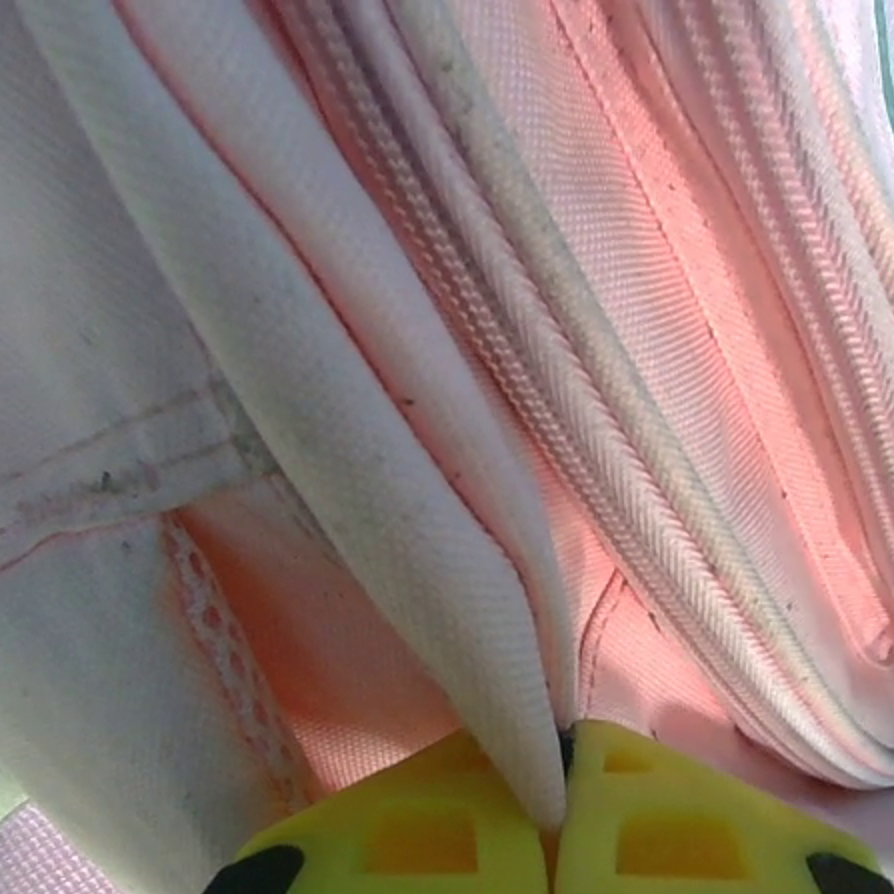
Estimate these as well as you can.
### gripper right or left of the pink backpack located at column 403, row 371?
right

### Based on this camera view, which vertical direction (down or up) increases the gripper's clearance from the pink backpack located at column 403, row 371?
down

